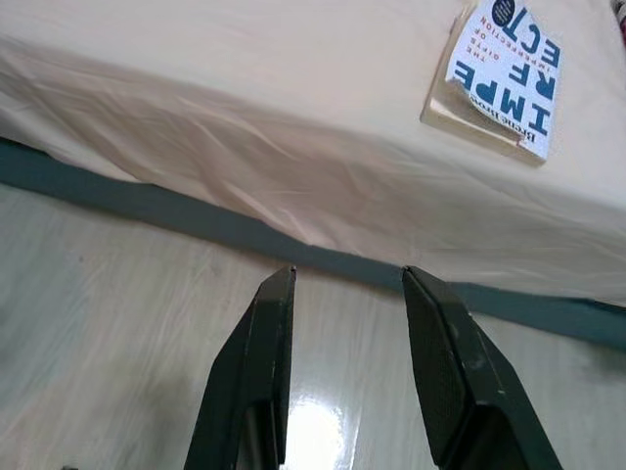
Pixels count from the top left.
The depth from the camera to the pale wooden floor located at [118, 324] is 71 cm.
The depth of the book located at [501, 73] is 46 cm.
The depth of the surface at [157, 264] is 76 cm.
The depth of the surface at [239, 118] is 47 cm.
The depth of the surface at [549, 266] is 53 cm.
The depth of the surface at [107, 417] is 64 cm.
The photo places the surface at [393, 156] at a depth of 45 cm.
